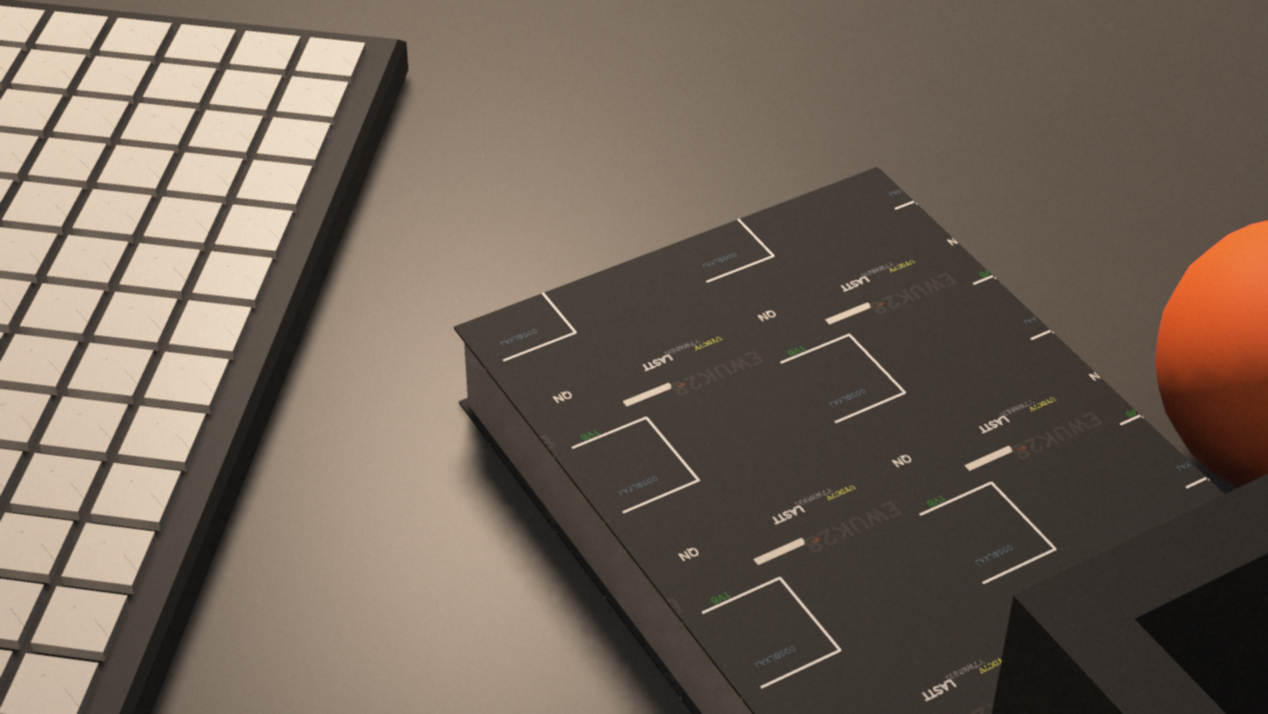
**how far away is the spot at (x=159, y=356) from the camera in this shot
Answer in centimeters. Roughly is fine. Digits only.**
55

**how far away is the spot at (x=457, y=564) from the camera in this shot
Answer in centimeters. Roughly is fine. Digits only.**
52

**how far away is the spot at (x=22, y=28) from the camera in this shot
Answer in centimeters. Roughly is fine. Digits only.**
65

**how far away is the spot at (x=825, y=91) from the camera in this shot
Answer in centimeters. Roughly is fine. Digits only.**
66

